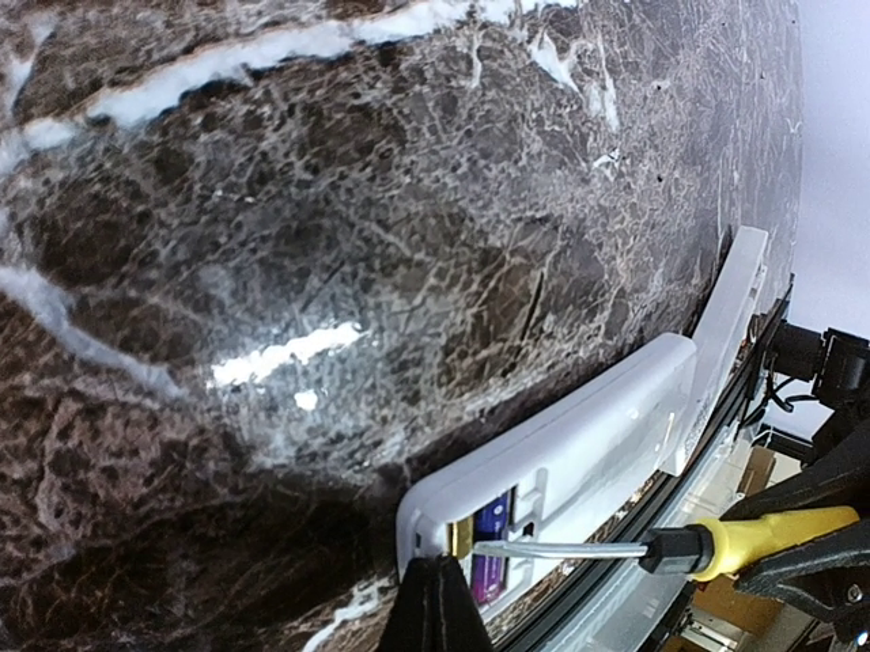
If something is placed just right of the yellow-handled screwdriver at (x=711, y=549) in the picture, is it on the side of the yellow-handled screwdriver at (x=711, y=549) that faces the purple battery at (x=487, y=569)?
no
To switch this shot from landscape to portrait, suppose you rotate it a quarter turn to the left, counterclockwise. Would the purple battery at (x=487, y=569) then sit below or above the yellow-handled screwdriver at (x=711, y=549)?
below
